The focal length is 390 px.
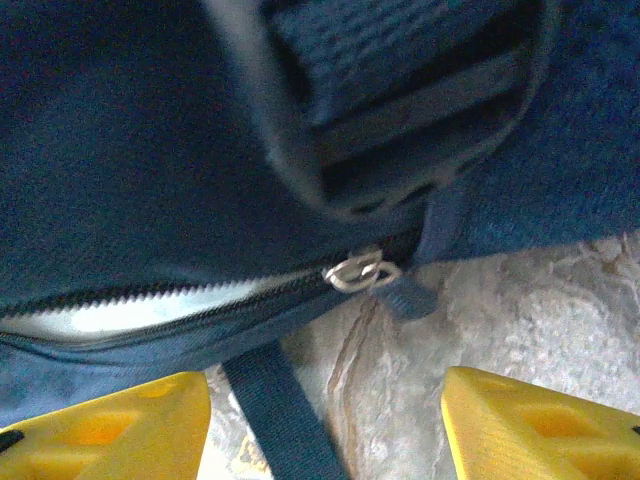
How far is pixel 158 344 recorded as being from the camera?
0.12 meters

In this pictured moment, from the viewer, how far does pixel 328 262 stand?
0.356 ft

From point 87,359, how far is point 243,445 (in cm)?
7.1

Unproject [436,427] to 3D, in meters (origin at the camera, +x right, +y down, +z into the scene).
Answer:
(0.039, 0.065, 0.134)

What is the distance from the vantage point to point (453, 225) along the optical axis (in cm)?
10.5

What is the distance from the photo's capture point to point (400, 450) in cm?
13.5

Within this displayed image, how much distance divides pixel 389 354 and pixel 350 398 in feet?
0.07

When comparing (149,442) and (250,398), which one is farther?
(250,398)

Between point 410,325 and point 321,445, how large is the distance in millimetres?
55

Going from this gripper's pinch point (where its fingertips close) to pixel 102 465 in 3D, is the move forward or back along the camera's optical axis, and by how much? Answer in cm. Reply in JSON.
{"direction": "back", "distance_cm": 3.8}

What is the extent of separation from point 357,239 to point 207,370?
105 mm

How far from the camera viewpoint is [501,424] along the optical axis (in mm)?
66

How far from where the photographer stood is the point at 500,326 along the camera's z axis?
0.14m

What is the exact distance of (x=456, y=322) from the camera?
0.471 ft

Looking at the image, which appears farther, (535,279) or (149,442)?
(535,279)

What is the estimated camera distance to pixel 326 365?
15.4 cm

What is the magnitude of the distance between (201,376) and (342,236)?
47 mm

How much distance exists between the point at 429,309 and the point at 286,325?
0.05 meters

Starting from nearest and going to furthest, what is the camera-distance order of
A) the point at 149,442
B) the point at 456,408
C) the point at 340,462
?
the point at 149,442 → the point at 456,408 → the point at 340,462

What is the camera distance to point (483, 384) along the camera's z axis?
80mm

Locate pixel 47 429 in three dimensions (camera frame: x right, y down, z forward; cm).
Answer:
(-4.7, 3.2, 6.6)

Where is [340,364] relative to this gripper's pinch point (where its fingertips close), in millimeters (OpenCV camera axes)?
(6, 13, 59)

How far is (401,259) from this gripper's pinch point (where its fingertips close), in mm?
45

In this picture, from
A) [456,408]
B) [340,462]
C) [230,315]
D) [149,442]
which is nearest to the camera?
[149,442]

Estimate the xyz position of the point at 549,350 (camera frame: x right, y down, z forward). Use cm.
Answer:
(7.7, 3.8, 13.1)

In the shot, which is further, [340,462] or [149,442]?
[340,462]

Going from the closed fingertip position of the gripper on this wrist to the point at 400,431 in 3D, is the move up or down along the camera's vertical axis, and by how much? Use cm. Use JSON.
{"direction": "down", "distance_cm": 3.2}
